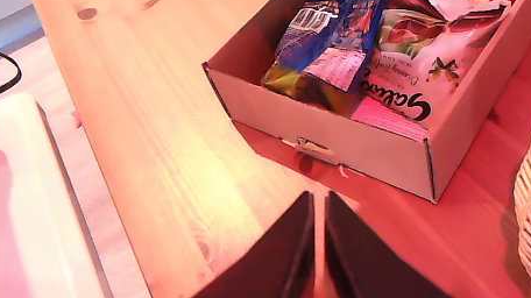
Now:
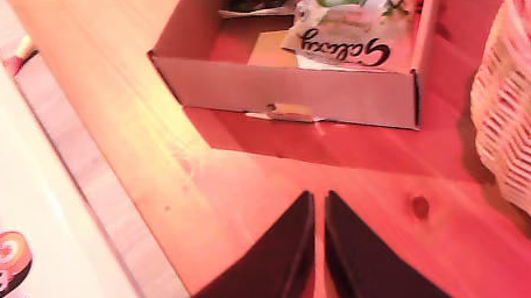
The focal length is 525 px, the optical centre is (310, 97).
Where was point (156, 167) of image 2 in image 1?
[173, 244]
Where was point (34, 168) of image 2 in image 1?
[54, 237]
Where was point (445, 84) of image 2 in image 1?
[487, 172]
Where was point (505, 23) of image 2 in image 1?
out of view
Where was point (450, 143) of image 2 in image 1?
[490, 242]
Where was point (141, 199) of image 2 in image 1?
[153, 280]
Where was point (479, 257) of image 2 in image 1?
out of view
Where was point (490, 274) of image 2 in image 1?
out of view
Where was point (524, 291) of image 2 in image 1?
out of view
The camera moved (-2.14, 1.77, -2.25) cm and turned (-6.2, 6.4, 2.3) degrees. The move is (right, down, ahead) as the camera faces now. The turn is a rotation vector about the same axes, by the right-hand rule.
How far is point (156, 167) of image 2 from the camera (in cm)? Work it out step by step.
Match in image 1: (173, 244)
Lens distortion: small
Without the rotation = (173, 244) rotated by (6.2, -6.4, -2.3) degrees = (118, 195)
Disparity in x = 118 - 156 = -38 px
Pixels from centre = 118 - 310 = -192 px
Depth = (focal length * move right - pixels from centre * move ahead) / disparity = (525 * (-2.14) - (-192) * (-2.25)) / (-38) = (-1123.5 - 432) / (-38) = -1555.5 / (-38) = 40.9 cm
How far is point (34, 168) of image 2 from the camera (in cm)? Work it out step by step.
Match in image 1: (54, 237)
Lens distortion: small
Without the rotation = (54, 237) rotated by (6.2, -6.4, -2.3) degrees = (-10, 196)
Disparity in x = -10 - 34 = -44 px
Pixels from centre = -10 - 310 = -320 px
Depth = (focal length * move right - pixels from centre * move ahead) / disparity = (525 * (-2.14) - (-320) * (-2.25)) / (-44) = (-1123.5 - 720) / (-44) = -1843.5 / (-44) = 41.9 cm
